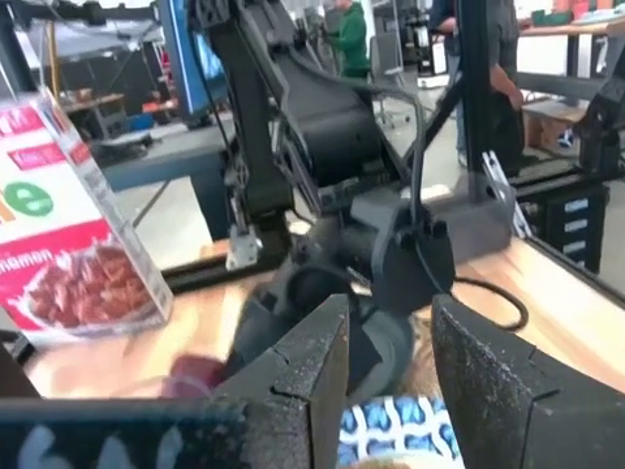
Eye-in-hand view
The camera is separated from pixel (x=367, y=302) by 349 millimetres.
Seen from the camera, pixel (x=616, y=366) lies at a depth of 366 millimetres.
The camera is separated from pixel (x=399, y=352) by 420 millimetres.
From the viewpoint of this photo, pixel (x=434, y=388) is 396 millimetres away.
